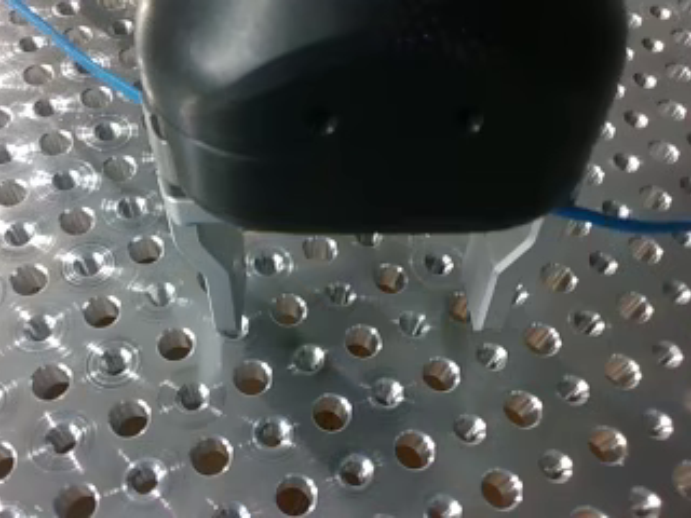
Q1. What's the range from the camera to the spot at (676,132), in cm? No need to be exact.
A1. 22cm

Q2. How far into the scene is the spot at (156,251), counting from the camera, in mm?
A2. 171mm

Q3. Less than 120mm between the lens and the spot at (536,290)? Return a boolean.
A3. false

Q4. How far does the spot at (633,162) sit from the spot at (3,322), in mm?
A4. 186mm

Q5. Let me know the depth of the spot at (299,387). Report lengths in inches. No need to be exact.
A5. 6in

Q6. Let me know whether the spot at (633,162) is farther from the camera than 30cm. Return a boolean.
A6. false

